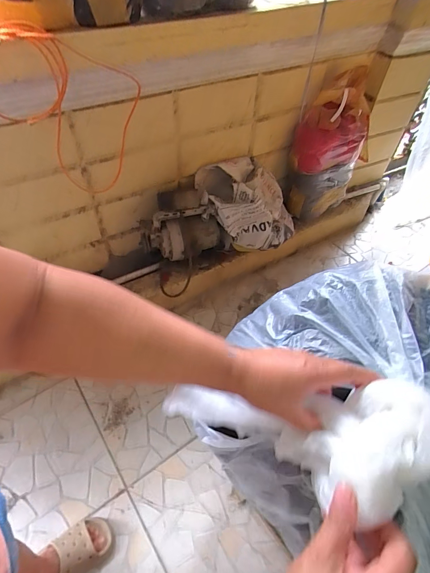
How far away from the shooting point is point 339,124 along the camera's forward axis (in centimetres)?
117.8

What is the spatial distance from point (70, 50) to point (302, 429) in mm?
766

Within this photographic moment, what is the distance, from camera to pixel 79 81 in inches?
28.70

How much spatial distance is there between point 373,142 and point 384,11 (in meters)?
0.537

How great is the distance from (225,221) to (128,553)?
1002mm

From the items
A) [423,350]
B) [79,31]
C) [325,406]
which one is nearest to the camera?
[325,406]

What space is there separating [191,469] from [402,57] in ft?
5.016

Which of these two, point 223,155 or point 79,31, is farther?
point 223,155

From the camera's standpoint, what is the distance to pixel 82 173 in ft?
3.176

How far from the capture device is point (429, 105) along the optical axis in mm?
1459

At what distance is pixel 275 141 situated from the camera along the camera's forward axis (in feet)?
4.101

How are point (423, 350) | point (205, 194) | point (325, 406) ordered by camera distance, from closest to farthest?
point (325, 406) → point (423, 350) → point (205, 194)

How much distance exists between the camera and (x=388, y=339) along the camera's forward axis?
1.171ft

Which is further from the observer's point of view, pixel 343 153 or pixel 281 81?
pixel 343 153

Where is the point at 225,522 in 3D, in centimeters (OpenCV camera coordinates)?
(2.9, 65.7, 91.2)

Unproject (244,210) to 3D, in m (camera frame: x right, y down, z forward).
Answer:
(0.100, -0.259, 1.122)

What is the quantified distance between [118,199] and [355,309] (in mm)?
924

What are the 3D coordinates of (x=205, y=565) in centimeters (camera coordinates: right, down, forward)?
(-2.5, 72.9, 85.8)

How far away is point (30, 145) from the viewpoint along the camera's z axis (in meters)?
0.848

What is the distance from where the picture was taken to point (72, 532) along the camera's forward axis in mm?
855

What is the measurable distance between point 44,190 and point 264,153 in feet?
2.625

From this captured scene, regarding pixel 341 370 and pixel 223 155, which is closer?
pixel 341 370

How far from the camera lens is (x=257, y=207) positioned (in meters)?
1.118
